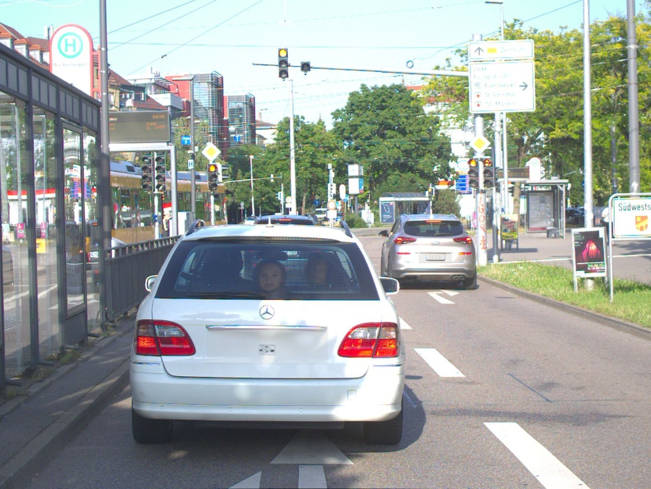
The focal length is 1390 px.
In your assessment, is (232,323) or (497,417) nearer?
(232,323)

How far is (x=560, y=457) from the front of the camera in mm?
9127

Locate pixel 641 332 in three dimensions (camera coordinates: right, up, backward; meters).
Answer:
(4.27, -1.18, -18.91)

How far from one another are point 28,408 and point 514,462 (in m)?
3.56

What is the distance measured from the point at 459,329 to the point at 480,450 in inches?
407

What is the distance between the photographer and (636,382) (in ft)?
43.6

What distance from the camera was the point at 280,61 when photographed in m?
38.0

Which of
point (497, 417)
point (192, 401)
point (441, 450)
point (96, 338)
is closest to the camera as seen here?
point (192, 401)

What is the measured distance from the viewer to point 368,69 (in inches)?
1501

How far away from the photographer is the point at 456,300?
26.3 meters

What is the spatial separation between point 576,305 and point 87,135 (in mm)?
11650

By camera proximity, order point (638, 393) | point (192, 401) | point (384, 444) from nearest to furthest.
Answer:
point (192, 401), point (384, 444), point (638, 393)

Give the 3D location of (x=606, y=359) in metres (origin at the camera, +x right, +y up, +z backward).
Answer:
(3.07, -1.24, -15.30)

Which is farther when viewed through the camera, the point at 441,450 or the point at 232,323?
the point at 441,450

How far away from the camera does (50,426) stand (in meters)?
9.31

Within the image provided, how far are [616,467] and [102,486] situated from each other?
3.16 meters

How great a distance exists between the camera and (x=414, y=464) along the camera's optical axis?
875 centimetres

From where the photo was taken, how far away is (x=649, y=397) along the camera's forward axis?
39.6 ft

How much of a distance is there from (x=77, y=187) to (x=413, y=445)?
17.2 ft

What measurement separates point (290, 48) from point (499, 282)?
9296mm

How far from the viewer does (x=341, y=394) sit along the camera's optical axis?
26.5 feet

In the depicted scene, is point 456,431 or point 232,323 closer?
point 232,323

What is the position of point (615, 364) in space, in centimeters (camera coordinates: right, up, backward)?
(310, -126, -1493)
